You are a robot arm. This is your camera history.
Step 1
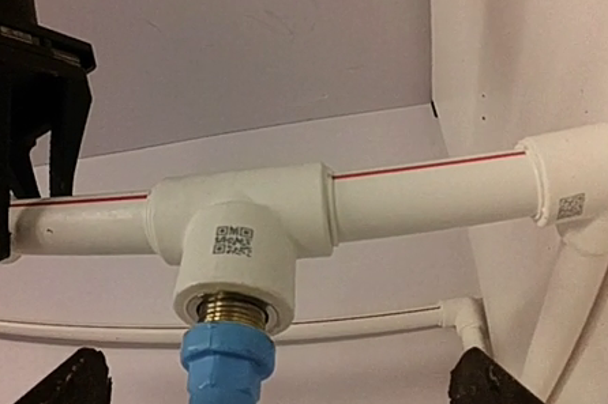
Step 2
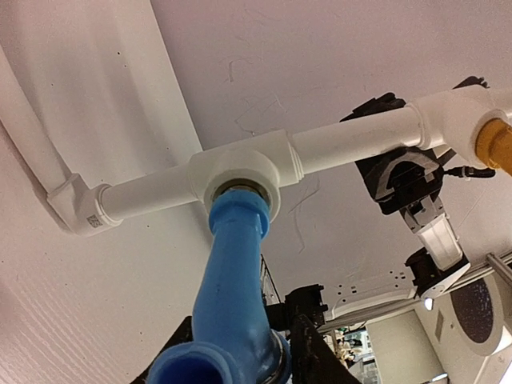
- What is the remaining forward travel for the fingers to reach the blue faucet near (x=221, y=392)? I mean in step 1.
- About 6 mm.
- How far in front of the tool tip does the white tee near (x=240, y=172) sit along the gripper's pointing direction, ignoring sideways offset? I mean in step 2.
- About 56 mm.
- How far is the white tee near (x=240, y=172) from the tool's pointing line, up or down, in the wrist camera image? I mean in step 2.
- Up: 38 mm.
